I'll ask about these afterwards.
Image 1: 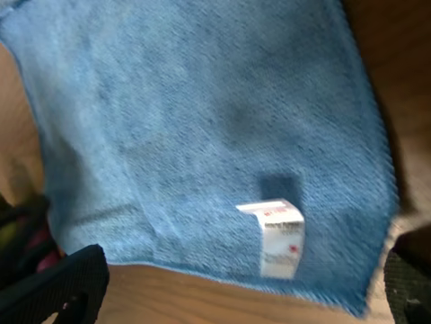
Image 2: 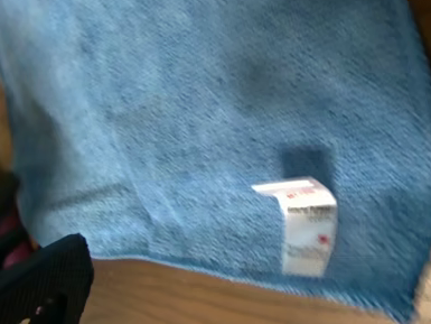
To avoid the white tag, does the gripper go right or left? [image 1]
left
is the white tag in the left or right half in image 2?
right
